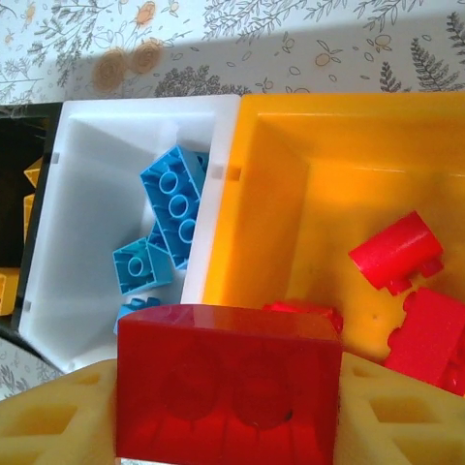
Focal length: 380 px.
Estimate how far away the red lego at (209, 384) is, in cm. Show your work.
Real size ≈ 4.4 cm
Opposite edges: (118, 382), (337, 388)
Apparent size = sqrt((337 - 118)^2 + (388 - 382)^2) = 219 px
Depth = focal length * real size / apparent size = 380 * 4.4 / 219 = 7.6 cm
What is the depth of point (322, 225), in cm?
21.4
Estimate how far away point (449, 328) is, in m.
0.13
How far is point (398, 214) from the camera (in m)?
0.20
